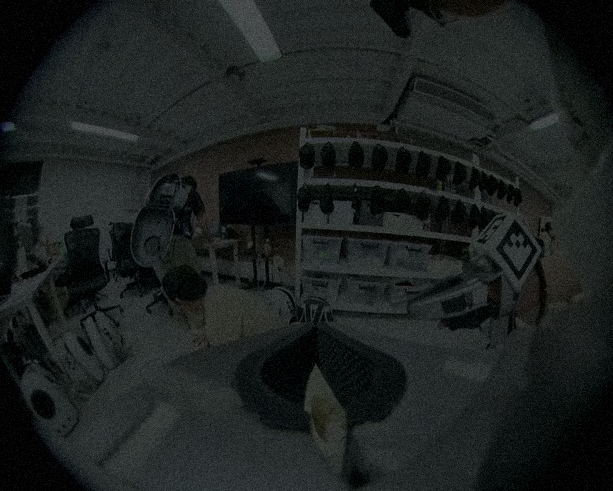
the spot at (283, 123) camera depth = 1.65 metres
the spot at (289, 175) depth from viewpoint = 1.48 metres
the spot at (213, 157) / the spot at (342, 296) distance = 3.06 metres
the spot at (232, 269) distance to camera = 2.34 metres
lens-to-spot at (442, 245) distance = 1.54 metres
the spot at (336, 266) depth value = 1.45 metres
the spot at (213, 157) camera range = 2.07 metres
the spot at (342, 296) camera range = 1.56 metres
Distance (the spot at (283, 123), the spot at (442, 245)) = 2.76 metres
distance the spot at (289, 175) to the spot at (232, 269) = 1.84 metres
